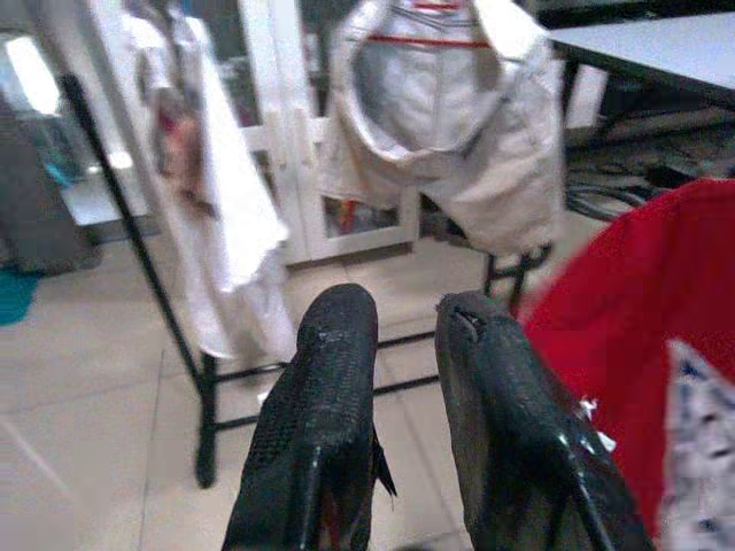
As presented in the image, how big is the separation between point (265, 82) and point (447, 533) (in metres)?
0.994

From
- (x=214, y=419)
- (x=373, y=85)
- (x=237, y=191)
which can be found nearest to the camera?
(x=237, y=191)

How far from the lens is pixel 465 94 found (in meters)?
0.688

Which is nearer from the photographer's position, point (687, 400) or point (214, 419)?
point (687, 400)

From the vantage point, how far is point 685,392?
1.060ft

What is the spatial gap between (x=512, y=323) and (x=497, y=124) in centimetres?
67.6

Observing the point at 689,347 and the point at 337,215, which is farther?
the point at 337,215

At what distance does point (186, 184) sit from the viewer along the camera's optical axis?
617 millimetres

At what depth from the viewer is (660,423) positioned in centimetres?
33.8

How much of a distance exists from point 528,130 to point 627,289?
16.31 inches

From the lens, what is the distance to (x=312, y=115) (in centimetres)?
111.9

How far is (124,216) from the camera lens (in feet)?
2.392

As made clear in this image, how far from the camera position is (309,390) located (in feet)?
0.212

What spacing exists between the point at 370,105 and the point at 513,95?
0.239m

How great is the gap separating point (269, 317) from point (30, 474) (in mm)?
612

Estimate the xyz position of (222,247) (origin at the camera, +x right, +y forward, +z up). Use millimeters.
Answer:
(-212, 653, 40)

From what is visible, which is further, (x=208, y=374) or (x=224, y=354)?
(x=208, y=374)

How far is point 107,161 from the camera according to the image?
674 millimetres

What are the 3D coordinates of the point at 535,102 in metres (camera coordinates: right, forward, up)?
(0.235, 0.668, 0.250)

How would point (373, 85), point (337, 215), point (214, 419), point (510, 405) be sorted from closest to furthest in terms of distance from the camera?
point (510, 405), point (373, 85), point (214, 419), point (337, 215)

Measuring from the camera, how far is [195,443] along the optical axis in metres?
0.945

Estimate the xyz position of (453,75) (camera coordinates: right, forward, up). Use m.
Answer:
(0.121, 0.701, 0.303)

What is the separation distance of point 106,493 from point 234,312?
1.498ft
